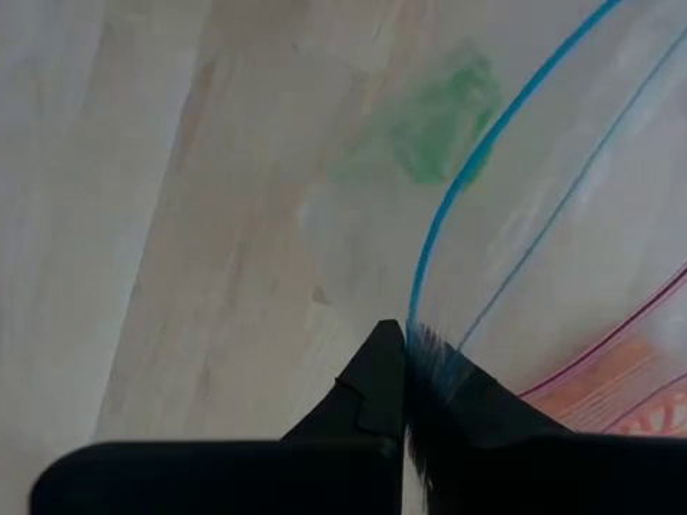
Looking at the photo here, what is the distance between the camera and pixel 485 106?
238 mm

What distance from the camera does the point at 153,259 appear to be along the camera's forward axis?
0.229 metres

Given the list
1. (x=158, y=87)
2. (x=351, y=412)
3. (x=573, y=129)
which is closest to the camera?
(x=351, y=412)

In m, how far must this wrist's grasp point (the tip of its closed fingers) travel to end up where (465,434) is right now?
0.051

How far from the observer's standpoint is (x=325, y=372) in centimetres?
24.7

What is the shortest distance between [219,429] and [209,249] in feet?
0.314

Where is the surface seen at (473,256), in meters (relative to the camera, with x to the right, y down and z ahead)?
(0.070, 0.000, 0.248)

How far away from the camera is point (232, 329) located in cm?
23.8

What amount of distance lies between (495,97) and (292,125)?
0.345ft

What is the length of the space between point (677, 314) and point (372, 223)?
191mm

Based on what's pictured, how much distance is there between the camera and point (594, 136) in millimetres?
246

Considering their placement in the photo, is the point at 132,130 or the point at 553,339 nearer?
the point at 132,130

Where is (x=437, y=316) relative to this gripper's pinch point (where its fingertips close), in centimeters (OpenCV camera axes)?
(3.8, 1.3, 14.2)

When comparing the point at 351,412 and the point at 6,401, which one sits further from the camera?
the point at 6,401

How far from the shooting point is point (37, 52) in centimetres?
21.1

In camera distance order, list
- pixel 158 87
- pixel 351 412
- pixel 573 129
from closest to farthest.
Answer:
pixel 351 412 → pixel 158 87 → pixel 573 129

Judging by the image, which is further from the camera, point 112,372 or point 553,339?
point 553,339

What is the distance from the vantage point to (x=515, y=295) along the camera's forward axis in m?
0.254

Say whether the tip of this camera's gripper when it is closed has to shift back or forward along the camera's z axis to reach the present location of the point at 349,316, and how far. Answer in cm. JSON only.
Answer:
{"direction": "forward", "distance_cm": 13.6}

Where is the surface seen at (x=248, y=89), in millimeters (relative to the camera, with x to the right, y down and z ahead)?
(-45, -81, 223)

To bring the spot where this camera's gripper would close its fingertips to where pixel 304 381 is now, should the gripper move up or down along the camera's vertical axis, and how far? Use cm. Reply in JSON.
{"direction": "down", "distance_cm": 4.7}

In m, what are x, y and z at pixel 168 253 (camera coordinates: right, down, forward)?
(-0.086, -0.002, 0.230)

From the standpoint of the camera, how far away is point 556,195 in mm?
248

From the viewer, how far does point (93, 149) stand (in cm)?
21.9

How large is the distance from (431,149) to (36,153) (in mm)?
189

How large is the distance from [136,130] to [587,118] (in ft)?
0.754

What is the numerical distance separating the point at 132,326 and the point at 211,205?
7.2 cm
